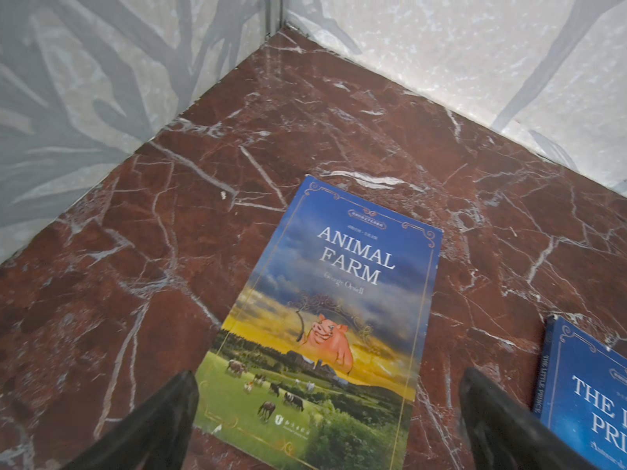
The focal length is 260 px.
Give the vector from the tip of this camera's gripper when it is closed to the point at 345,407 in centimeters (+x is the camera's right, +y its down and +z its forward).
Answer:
(1.8, 6.2, 8.7)

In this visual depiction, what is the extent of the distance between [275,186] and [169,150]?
11.5cm

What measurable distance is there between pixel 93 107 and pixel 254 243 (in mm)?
204

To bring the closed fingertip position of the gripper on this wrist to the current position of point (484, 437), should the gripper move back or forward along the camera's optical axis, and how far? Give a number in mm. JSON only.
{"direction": "back", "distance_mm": 17}

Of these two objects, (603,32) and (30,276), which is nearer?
(30,276)

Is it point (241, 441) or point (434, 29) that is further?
point (434, 29)

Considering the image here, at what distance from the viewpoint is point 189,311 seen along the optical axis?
21.7 centimetres

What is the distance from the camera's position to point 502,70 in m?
0.357

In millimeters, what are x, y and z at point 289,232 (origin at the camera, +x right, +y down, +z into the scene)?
(-22, -3, 245)

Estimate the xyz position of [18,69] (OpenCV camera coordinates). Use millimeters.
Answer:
(-225, -119, 213)

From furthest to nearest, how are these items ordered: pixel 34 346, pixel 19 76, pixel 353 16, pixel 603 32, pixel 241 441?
pixel 353 16, pixel 603 32, pixel 19 76, pixel 34 346, pixel 241 441

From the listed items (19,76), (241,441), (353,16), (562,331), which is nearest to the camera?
(241,441)

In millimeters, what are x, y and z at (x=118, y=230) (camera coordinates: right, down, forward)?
(-168, -3, 238)

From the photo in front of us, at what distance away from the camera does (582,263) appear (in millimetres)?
294

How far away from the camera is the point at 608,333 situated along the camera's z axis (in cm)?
25.8

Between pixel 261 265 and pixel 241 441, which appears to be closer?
pixel 241 441

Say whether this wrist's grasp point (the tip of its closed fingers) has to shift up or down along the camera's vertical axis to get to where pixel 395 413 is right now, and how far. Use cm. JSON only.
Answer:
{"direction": "down", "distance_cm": 6.6}

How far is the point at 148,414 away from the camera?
7.6 centimetres

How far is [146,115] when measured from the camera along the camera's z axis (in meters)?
0.324

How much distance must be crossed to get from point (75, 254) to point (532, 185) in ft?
1.675

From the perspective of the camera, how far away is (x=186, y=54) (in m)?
0.337

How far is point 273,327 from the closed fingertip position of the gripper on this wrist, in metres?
0.118

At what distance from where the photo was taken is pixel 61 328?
200 mm

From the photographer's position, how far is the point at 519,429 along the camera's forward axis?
0.064m

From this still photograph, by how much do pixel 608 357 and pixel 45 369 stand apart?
18.05 inches

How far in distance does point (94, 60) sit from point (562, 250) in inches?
20.80

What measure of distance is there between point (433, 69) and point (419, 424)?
43.4 cm
